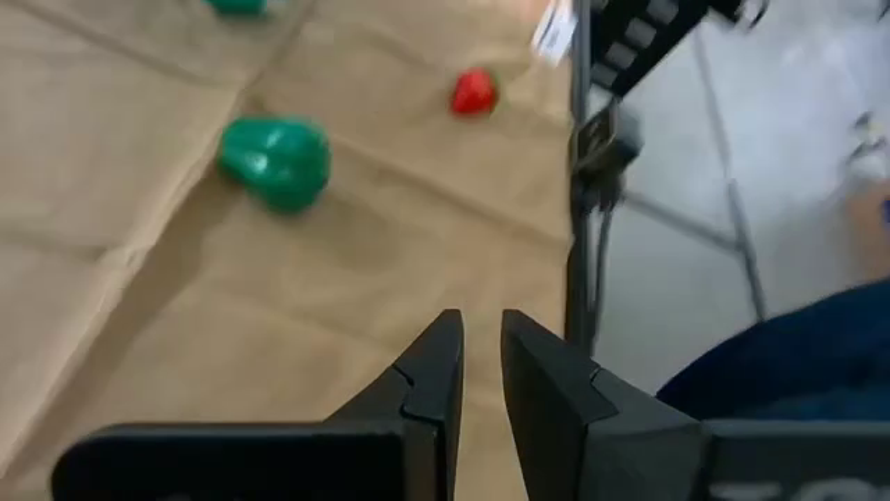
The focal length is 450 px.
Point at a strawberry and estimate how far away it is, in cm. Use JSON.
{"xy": [474, 98], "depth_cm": 32.6}
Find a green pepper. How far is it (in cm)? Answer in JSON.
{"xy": [273, 148], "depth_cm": 22.1}
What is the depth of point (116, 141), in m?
0.22
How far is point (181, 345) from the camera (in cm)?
19.6
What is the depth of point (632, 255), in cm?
166.7
